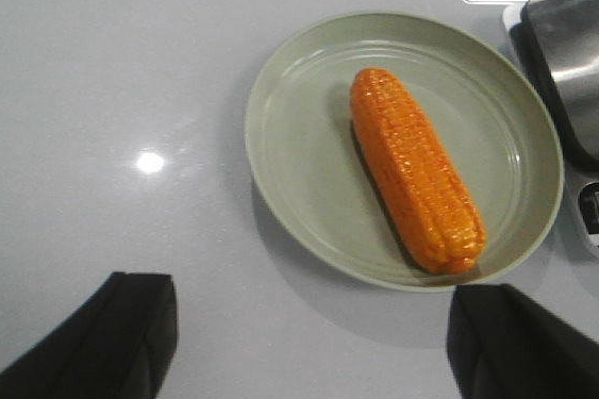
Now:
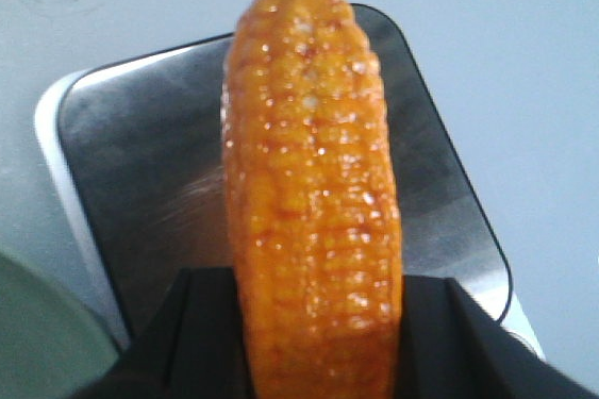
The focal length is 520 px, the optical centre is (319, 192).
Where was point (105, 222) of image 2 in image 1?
[542, 49]
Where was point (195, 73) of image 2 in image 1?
[579, 5]
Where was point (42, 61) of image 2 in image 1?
[484, 6]
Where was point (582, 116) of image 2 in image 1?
out of view
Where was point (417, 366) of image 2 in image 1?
on the gripper
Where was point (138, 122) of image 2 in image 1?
[555, 17]
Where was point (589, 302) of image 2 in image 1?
out of view
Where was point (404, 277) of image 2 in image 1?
on the gripper
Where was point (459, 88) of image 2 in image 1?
out of view
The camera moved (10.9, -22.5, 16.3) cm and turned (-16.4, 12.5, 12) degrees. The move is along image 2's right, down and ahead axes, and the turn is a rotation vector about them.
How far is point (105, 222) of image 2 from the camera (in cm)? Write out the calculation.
Same point in image 1: (542, 49)
Lens distortion: small
Without the rotation = (542, 49) rotated by (16.4, -12.5, -12) degrees = (386, -151)
Shift in y = -151 - 222 = -373 px
Pixels from centre = -151 - 192 = -343 px
Depth = (focal length × move down - pixels from centre × move ahead) / shift = (520 × (-22.5) - (-343) × 16.3) / (-373) = (-11700 - (-5590.9)) / (-373) = -6109.1 / (-373) = 16.4 cm
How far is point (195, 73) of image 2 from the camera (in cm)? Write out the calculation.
Same point in image 1: (579, 5)
Lens distortion: small
Without the rotation = (579, 5) rotated by (16.4, -12.5, -12) degrees = (417, -210)
Shift in y = -210 - 73 = -283 px
Pixels from centre = -210 - 192 = -402 px
Depth = (focal length × move down - pixels from centre × move ahead) / shift = (520 × (-22.5) - (-402) × 16.3) / (-283) = (-11700 - (-6552.6)) / (-283) = -5147.4 / (-283) = 18.2 cm
